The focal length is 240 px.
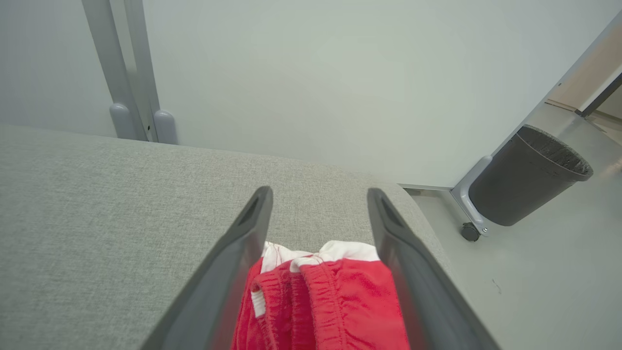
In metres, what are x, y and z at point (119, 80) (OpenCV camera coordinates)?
(-0.389, -0.189, 0.471)

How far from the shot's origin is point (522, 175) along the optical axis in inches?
30.26

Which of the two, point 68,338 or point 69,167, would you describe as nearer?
point 68,338

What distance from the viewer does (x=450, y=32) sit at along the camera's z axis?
48.1 cm

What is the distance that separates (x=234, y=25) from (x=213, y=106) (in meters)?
0.177

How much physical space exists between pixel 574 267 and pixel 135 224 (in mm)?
1435

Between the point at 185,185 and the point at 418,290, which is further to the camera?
the point at 185,185

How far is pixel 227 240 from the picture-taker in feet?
0.250

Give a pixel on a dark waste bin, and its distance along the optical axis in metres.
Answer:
(525, 180), 0.768 metres

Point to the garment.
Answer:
[339,302]

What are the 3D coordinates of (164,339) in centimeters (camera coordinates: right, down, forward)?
(-3.2, 3.6, 5.0)

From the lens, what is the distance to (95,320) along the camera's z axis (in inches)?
5.66

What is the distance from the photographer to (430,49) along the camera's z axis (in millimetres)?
501

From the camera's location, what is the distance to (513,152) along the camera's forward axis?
776 mm

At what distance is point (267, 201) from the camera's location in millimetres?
99

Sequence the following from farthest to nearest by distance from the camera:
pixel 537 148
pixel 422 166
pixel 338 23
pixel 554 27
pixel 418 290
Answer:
pixel 537 148 > pixel 422 166 > pixel 554 27 > pixel 338 23 > pixel 418 290

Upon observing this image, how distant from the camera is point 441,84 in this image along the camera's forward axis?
22.16 inches

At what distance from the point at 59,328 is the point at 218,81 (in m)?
0.458

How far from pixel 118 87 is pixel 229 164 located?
39.6 cm
